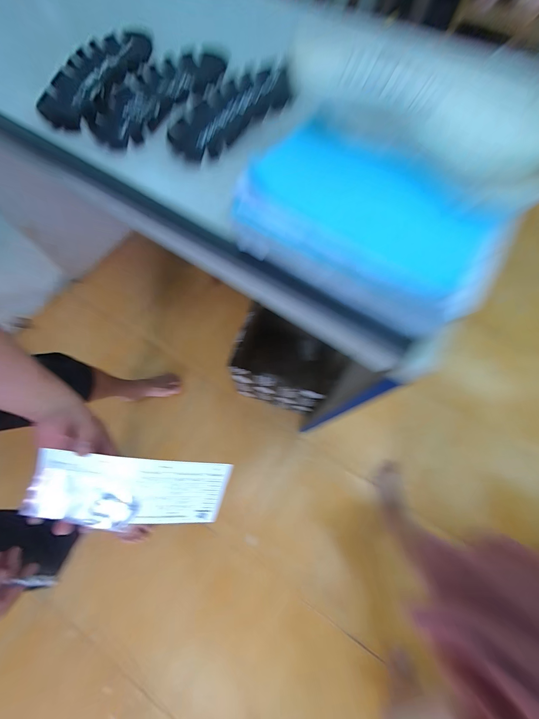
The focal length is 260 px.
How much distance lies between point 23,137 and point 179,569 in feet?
3.33

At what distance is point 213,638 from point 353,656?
1.264ft

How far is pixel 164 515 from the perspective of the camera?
1.103ft

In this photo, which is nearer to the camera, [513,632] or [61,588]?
[513,632]

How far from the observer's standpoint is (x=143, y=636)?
0.72m

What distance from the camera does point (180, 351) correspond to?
987 millimetres

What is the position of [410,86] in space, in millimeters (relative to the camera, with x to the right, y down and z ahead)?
(134, -259, 243)

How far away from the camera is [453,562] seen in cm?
35.5

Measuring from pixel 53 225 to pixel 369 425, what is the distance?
1.22 m

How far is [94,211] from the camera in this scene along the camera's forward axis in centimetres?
75.0

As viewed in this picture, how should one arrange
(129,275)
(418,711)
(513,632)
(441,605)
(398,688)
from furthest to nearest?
(129,275)
(398,688)
(418,711)
(441,605)
(513,632)

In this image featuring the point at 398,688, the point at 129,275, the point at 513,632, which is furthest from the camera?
the point at 129,275

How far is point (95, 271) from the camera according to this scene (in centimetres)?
101.6

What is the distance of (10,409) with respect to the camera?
0.31 metres

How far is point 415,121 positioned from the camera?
0.24 metres

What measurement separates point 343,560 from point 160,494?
708 mm

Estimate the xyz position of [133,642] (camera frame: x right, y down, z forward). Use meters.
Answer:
(-0.378, 0.788, 0.711)

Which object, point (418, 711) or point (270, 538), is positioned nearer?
point (418, 711)

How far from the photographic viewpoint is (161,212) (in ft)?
0.94

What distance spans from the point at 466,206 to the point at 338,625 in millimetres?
988

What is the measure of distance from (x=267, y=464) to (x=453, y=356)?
0.78 metres

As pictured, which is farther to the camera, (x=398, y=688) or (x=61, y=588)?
(x=61, y=588)

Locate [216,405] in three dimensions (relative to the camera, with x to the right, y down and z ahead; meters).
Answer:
(-0.199, 0.171, 0.958)
